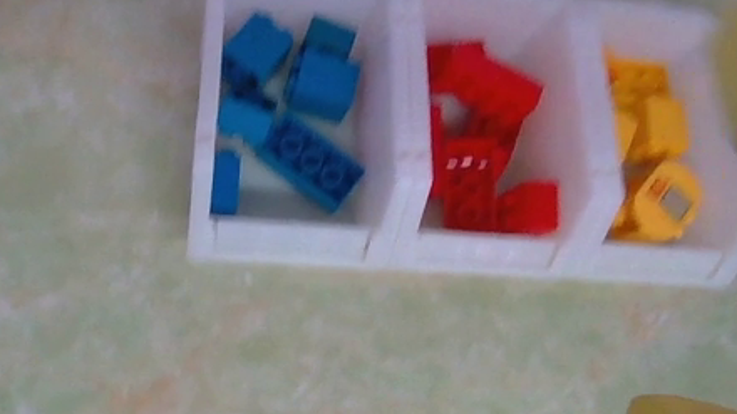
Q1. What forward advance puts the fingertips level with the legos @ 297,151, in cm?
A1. 30.7 cm

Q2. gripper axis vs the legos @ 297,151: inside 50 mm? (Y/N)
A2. N

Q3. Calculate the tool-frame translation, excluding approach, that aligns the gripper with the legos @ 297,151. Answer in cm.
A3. 0.4 cm to the left, then 11.8 cm down

